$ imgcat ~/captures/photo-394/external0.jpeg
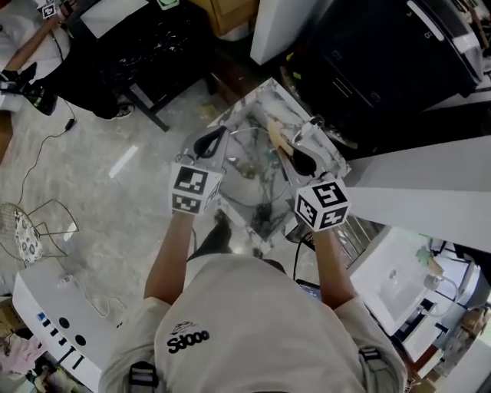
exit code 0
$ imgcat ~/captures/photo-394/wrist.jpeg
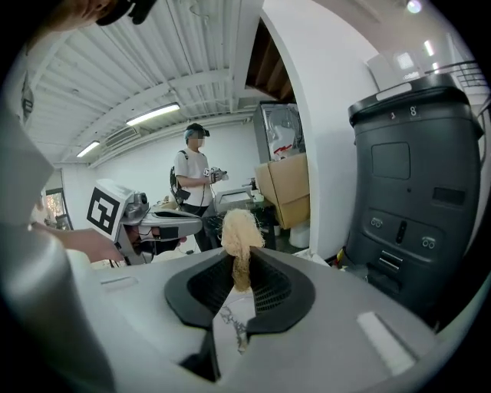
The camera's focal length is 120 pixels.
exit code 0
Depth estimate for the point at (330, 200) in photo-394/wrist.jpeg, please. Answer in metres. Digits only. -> 0.61
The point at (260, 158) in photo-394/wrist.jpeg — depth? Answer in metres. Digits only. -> 1.84
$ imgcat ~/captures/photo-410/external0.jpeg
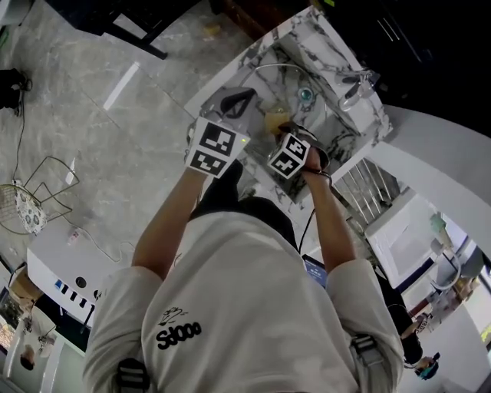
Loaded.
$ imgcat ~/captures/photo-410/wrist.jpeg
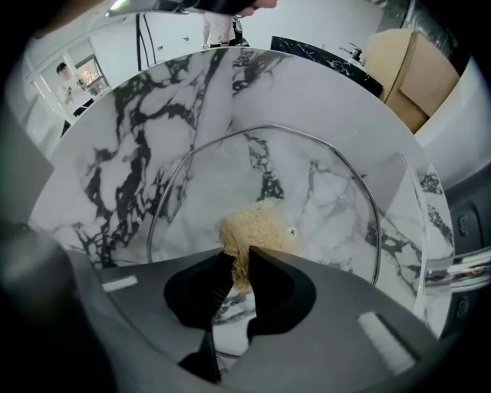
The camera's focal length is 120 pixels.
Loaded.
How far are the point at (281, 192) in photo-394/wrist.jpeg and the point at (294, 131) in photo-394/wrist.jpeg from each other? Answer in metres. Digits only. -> 1.19
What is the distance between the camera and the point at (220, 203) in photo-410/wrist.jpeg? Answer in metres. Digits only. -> 0.18
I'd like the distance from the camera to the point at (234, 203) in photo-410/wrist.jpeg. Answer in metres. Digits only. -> 0.18
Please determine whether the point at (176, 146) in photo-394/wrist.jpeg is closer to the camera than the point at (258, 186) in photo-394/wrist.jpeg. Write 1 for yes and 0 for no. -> 0
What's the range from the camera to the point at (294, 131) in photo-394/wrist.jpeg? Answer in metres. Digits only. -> 1.40
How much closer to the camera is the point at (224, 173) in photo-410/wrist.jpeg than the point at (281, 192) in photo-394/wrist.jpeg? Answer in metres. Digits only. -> 0.48
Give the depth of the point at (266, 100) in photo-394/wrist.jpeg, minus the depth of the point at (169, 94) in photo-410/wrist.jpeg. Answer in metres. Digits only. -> 2.18
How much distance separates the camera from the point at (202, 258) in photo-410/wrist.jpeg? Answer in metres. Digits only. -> 0.07
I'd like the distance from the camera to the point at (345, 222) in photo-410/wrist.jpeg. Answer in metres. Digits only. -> 0.18
